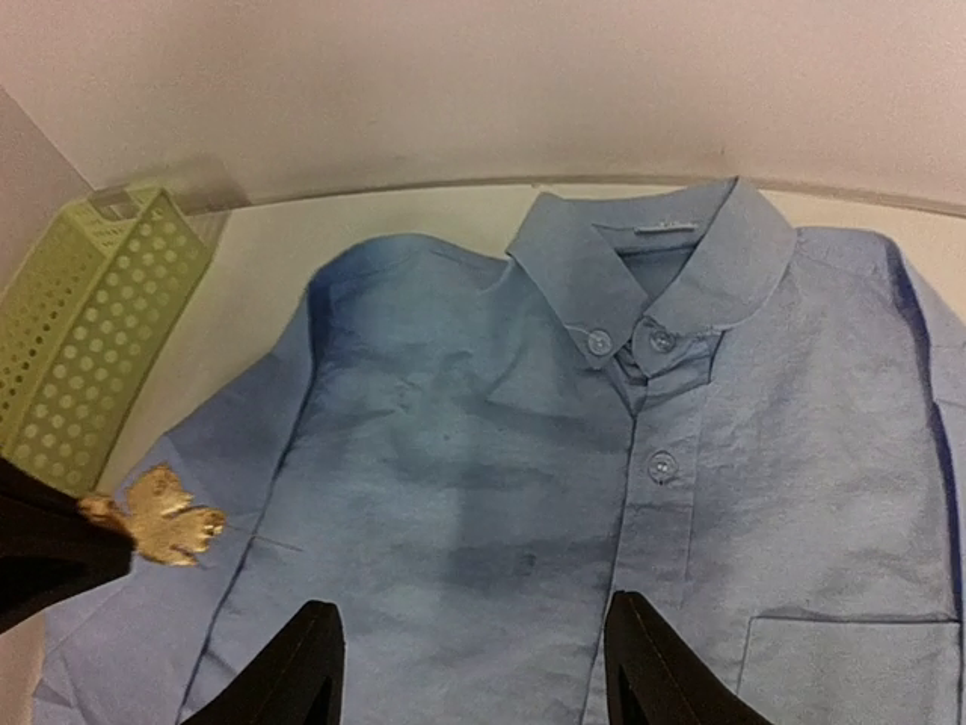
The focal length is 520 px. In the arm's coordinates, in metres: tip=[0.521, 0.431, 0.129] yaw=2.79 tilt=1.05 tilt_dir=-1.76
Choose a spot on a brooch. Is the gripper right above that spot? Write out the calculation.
Brooch: at (169, 515)
Going straight down, the gripper lands at: (549, 640)
Offset right in the picture ≈ -0.096 m
Offset up in the picture ≈ 0.029 m
Picture right, in the arm's axes = (cos(yaw), sin(yaw)) = (cos(2.79), sin(2.79)) = (-0.939, 0.344)
Picture up, in the arm's axes = (-sin(yaw), cos(yaw)) = (-0.344, -0.939)
Move = offset right * picture right + offset up * picture up = -0.096 * (-0.939, 0.344) + 0.029 * (-0.344, -0.939) = (0.080, -0.060) m
New position = tip + move = (0.521, 0.431) + (0.080, -0.060) = (0.601, 0.371) m
Length of the move = sqrt(0.080^2 + (-0.060)^2) = 0.100 m
Lined up (within 0.02 m)? 0.100 >= 0.02, so no
